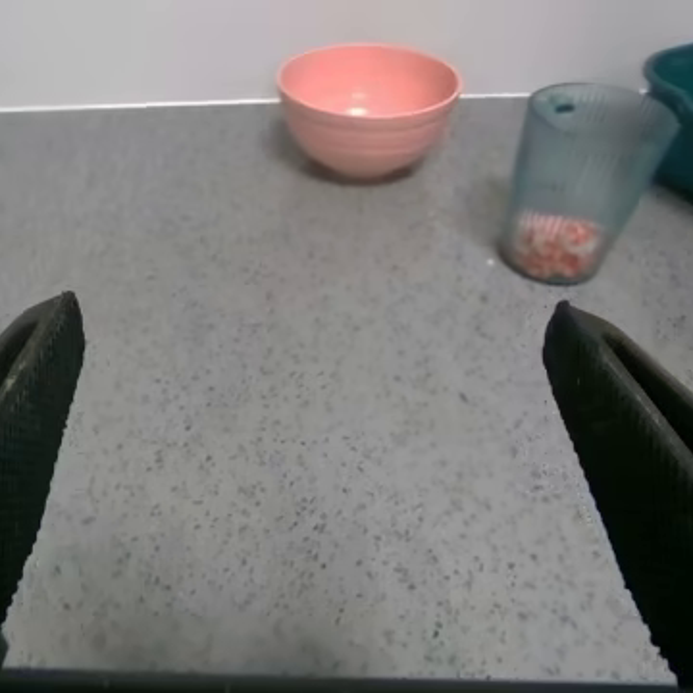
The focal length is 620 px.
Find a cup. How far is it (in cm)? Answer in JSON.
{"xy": [578, 181], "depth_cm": 36.6}
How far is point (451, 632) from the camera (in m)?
0.264
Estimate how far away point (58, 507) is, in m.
0.311
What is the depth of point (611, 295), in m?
0.416
